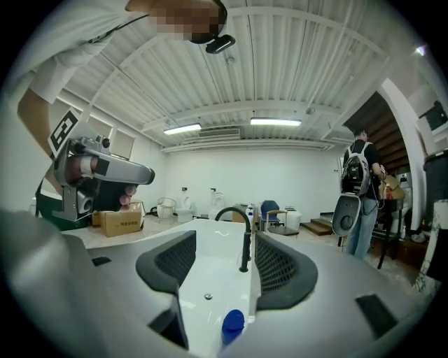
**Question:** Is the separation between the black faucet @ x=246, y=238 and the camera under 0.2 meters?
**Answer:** No.

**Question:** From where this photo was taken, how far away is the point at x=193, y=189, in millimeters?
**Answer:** 3624 millimeters.

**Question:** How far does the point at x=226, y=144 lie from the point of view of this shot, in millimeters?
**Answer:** 3168 millimeters.

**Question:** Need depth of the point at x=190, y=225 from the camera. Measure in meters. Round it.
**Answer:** 1.13 meters.

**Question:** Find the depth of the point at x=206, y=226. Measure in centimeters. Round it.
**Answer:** 126 centimeters.

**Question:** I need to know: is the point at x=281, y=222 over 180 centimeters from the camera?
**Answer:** Yes.

